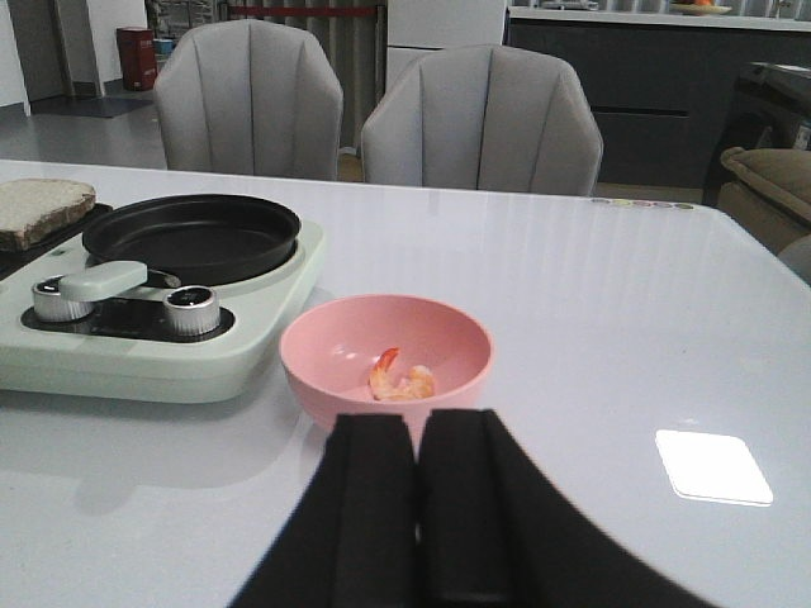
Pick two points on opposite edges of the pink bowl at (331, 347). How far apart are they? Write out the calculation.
Physical span: about 12.1 cm
Opposite edges: (280, 348), (483, 381)
Span in the image = sqrt((483 - 280)^2 + (381 - 348)^2) = 206 px
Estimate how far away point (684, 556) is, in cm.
32.2
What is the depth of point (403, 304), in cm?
44.2
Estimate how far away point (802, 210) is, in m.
1.261
